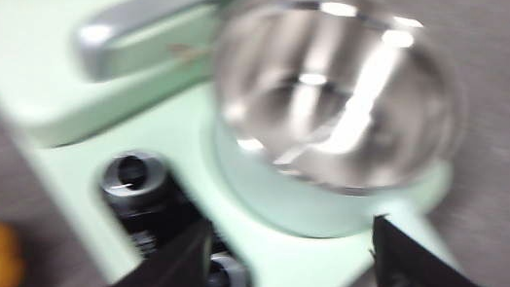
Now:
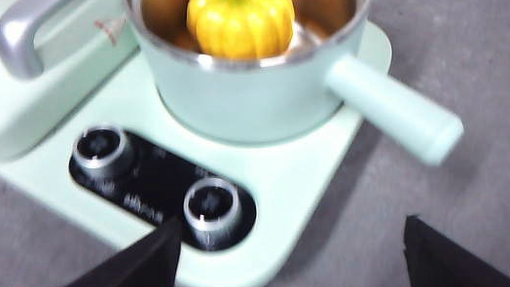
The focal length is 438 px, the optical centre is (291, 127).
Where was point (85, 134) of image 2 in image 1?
[122, 156]
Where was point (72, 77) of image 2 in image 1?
[134, 91]
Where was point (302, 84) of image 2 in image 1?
[343, 208]
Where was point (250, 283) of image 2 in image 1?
out of view
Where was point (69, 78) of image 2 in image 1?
[131, 91]
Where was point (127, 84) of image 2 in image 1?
[181, 111]
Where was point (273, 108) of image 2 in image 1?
[306, 214]
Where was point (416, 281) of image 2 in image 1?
on the gripper
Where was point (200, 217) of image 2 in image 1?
out of view
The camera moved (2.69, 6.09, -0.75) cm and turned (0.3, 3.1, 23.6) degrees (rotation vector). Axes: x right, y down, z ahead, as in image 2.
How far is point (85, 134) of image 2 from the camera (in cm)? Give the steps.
In image 1: (122, 156)
Lens distortion: small
Without the rotation = (122, 156) rotated by (-0.3, -3.1, -23.6) degrees = (122, 230)
Shift in y = 230 - 134 = 96 px
Pixels from centre = 230 - 127 = 103 px
Depth = (focal length · move down - pixels from centre · move ahead) / shift = (438 · 6.09 - 103 · (-0.75)) / 96 = (2667.42 - (-77.25)) / 96 = 2744.67 / 96 = 28.6 cm
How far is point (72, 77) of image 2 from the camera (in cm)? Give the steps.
In image 1: (134, 91)
Lens distortion: small
Without the rotation = (134, 91) rotated by (-0.3, -3.1, -23.6) degrees = (106, 165)
Shift in y = 165 - 77 = 88 px
Pixels from centre = 165 - 127 = 38 px
Depth = (focal length · move down - pixels from centre · move ahead) / shift = (438 · 6.09 - 38 · (-0.75)) / 88 = (2667.42 - (-28.5)) / 88 = 2695.92 / 88 = 30.6 cm
